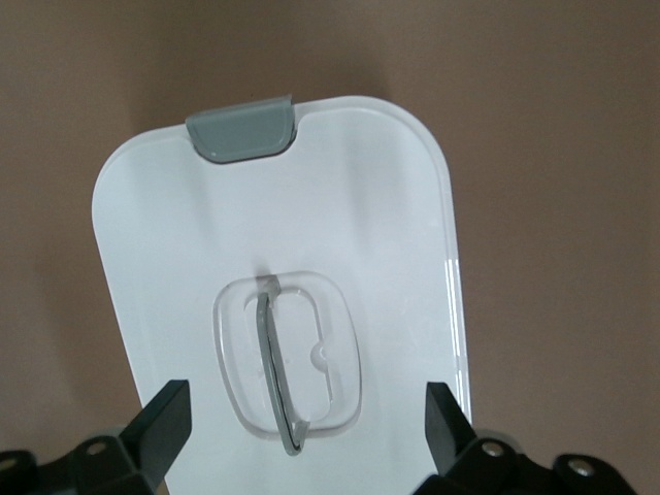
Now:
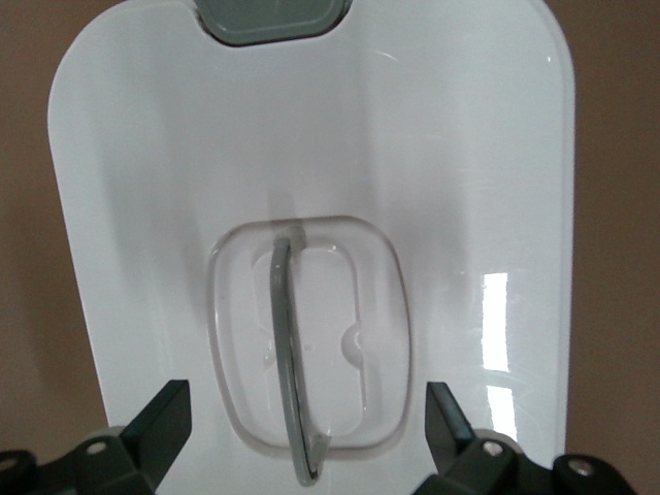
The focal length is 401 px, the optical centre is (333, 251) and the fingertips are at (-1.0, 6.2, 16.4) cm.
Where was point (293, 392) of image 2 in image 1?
[277, 392]
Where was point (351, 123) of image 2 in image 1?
[303, 210]
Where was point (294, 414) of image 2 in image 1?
[279, 407]
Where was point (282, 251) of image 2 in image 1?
[263, 301]
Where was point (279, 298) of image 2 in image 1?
[262, 331]
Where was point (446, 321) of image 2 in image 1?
[380, 337]
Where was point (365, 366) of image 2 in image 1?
[329, 371]
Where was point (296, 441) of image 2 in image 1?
[281, 425]
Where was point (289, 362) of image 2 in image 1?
[272, 372]
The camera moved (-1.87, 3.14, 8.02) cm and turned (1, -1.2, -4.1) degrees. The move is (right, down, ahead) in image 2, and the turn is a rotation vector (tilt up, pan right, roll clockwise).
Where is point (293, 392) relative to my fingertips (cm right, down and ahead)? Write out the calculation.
Match in image 1: (277, 392)
Lens distortion: small
Without the rotation = (277, 392) rotated by (-1, 1.2, 4.1) degrees = (275, 395)
Disparity in x = 275 - 293 = -18 px
Pixels from centre = 275 - 333 = -58 px
Depth = (focal length * move right - pixels from centre * move ahead) / disparity = (401 * (-1.87) - (-58) * 8.02) / (-18) = (-749.87 - (-465.16)) / (-18) = -284.71 / (-18) = 15.8 cm
Right of the camera = (x - centre x) * depth / focal length = (293 - 333) * 15.8 / 401 = -1.6 cm
Down from the camera = (y - centre y) * depth / focal length = (392 - 251) * 15.8 / 401 = 5.6 cm
Offset = (right, down, depth) - fingertips = (-1.6, 5.6, 15.8) - (-1.0, 6.2, 16.4) = (-0.6, -0.6, -0.6) cm
Is that point where the fingertips would close? yes
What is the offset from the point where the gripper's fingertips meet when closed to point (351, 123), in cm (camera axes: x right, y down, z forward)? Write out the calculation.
Match in image 1: (303, 210)
Lens distortion: small
Without the rotation = (303, 210) rotated by (-1, 1.2, 4.1) degrees = (314, 215)
Disparity in y = 215 - 123 = 92 px
Pixels from centre = 215 - 251 = -36 px
Depth = (focal length * move down - pixels from centre * move ahead) / disparity = (401 * 3.14 - (-36) * 8.02) / 92 = (1259.14 - (-288.72)) / 92 = 1547.86 / 92 = 16.8 cm
Right of the camera = (x - centre x) * depth / focal length = (351 - 333) * 16.8 / 401 = 0.8 cm
Down from the camera = (y - centre y) * depth / focal length = (123 - 251) * 16.8 / 401 = -5.4 cm
Offset = (right, down, depth) - fingertips = (0.8, -5.4, 16.8) - (-1.0, 6.2, 16.4) = (1.8, -11.6, 0.4) cm
Is that point where the fingertips would close? no
